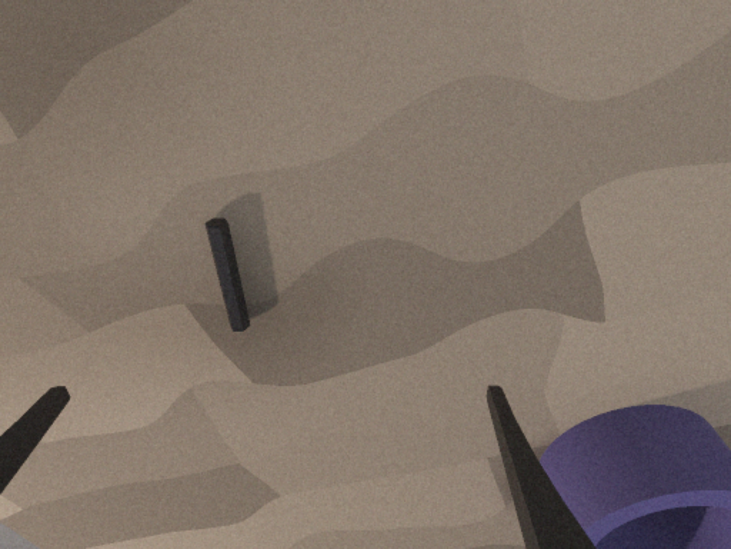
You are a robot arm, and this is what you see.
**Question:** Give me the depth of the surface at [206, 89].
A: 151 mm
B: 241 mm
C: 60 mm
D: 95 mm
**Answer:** A: 151 mm

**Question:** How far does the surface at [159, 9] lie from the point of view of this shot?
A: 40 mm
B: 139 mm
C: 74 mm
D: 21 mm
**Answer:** B: 139 mm

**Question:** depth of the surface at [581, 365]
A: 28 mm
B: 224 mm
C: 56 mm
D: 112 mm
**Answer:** B: 224 mm

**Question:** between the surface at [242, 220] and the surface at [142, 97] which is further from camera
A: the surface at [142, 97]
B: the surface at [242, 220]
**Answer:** B: the surface at [242, 220]

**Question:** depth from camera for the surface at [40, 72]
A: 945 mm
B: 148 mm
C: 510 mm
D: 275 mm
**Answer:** B: 148 mm

